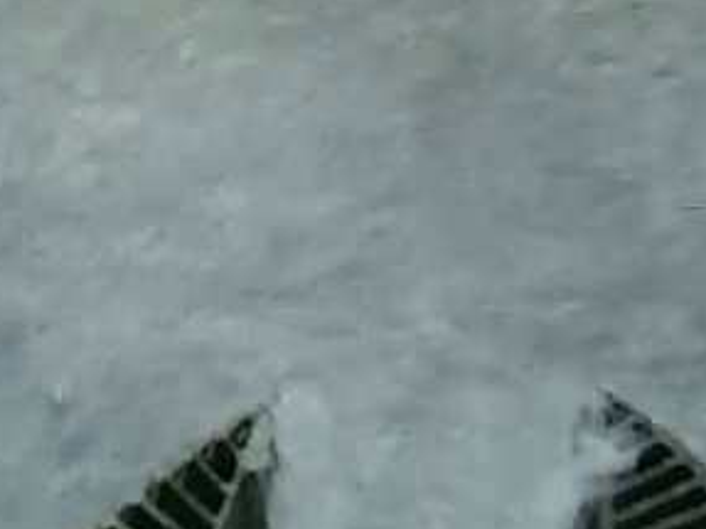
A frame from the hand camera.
measured distance point <645, 87> to the carpet @ <291, 45>:
9.6 cm
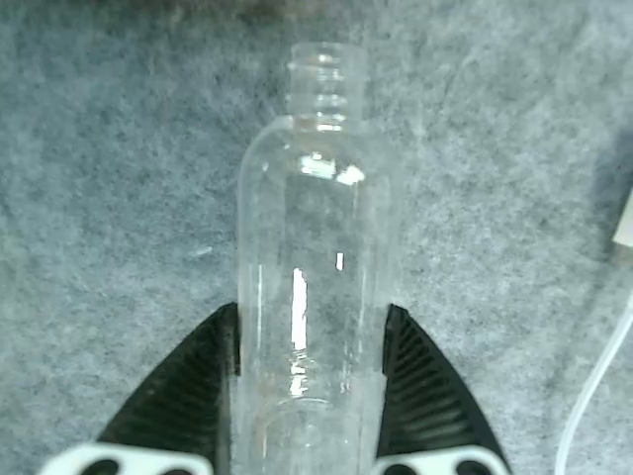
measured distance point <13, 264> to point <597, 258>:
17.8 cm
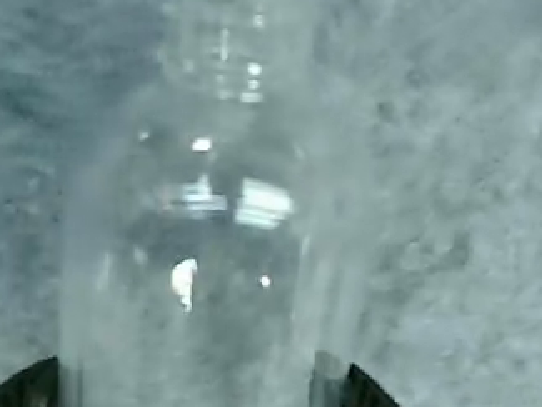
measured distance point <172, 207> to point <127, 134>:
1.4 cm
